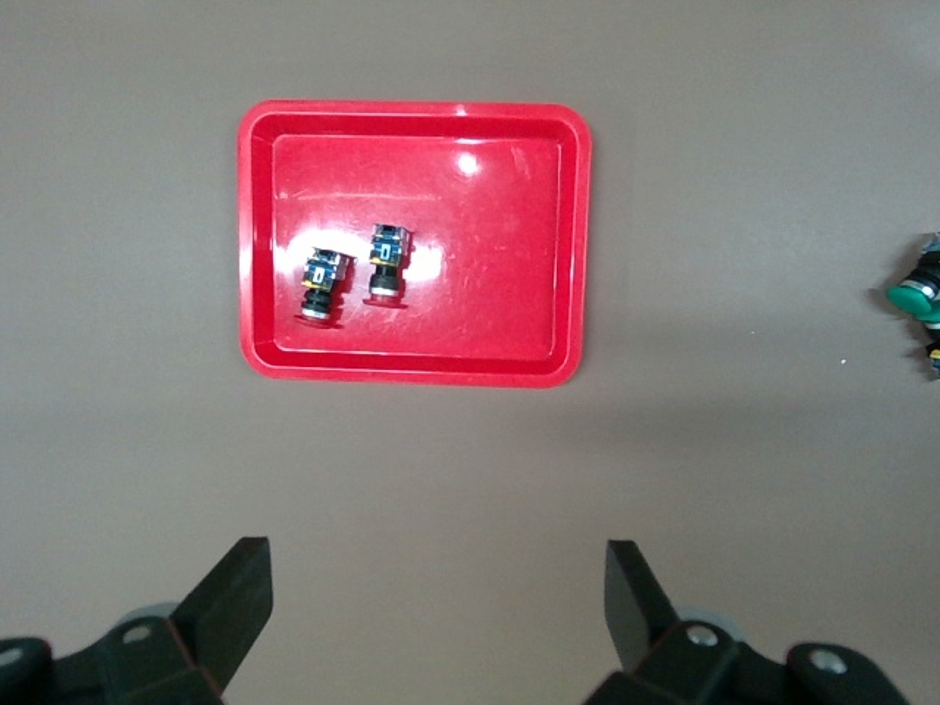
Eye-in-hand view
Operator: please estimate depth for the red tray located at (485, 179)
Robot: Maybe 0.559 m.
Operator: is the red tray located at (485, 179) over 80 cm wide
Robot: No
